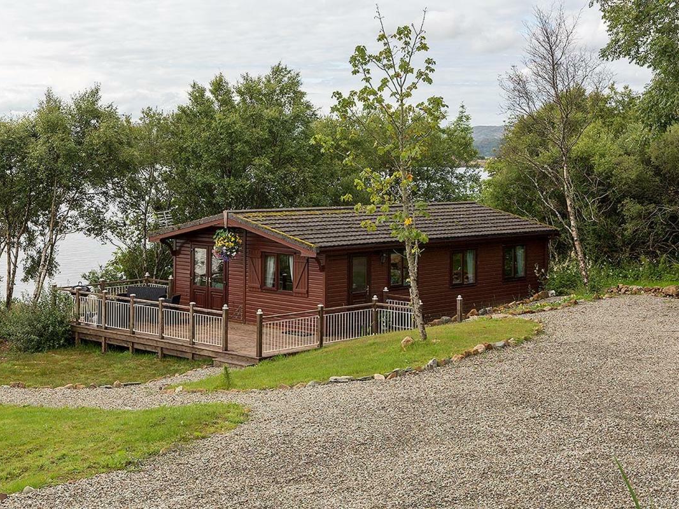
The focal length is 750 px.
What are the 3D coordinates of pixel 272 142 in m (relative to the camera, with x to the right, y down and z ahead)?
(-2.98, -4.98, 33.72)

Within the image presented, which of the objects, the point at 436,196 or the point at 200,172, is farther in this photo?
the point at 436,196

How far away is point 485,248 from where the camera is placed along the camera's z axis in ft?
82.5

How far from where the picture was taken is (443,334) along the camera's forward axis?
1719 cm

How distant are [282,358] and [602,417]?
923cm

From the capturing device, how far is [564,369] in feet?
44.7

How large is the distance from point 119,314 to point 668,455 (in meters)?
17.1

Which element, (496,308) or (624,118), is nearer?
(496,308)

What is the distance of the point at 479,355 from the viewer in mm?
15039

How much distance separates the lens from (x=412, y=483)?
322 inches

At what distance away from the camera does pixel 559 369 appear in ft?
44.9

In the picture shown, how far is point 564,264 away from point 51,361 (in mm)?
18243

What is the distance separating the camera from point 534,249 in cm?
2702

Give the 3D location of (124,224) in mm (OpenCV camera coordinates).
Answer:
(-9086, -1251, 31996)

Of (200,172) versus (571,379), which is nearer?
(571,379)

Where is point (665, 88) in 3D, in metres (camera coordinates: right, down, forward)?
(8.54, -4.34, 19.65)

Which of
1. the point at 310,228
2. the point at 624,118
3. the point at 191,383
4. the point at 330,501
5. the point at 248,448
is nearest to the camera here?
the point at 330,501

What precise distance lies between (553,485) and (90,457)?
576cm

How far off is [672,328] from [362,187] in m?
8.39

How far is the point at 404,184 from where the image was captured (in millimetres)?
15751

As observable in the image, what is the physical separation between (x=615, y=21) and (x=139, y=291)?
16.5 m

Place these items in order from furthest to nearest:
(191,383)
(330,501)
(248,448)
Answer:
1. (191,383)
2. (248,448)
3. (330,501)

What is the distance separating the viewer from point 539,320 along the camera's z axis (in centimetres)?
1913
